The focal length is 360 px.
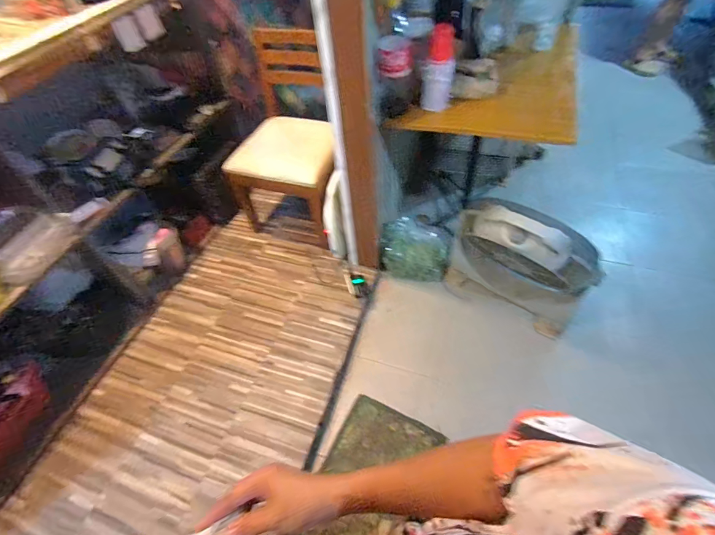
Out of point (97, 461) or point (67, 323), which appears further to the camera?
point (67, 323)

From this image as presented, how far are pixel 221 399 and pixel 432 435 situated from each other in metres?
0.77

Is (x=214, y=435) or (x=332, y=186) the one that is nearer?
(x=214, y=435)

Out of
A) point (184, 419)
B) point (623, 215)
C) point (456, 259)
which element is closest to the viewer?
point (184, 419)

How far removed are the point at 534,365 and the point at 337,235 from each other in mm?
1005

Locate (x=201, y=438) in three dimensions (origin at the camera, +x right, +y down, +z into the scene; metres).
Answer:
(-0.539, 0.592, 1.252)

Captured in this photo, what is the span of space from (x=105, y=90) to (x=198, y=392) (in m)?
1.29

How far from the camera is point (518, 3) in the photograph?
1.40 m

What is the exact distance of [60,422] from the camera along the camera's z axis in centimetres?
128.9

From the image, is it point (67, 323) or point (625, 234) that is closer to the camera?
point (67, 323)

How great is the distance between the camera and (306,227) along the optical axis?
1.85 metres

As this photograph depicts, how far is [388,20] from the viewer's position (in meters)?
1.01

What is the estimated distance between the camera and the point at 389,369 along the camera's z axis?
1.50 m

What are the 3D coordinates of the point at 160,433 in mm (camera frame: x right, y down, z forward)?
(-685, 578, 1263)

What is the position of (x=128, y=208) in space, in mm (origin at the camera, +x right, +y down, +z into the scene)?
(-1011, -259, 1600)

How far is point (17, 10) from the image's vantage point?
1194 mm

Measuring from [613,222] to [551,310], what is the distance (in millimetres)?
1045

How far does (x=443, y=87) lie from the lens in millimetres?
1194

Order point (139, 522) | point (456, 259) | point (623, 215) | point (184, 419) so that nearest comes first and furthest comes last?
point (139, 522) < point (184, 419) < point (456, 259) < point (623, 215)

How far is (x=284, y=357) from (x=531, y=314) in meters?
1.05

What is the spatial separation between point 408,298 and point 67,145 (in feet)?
4.61

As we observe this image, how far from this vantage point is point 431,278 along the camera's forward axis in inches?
64.51

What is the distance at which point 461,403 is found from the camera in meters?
1.50
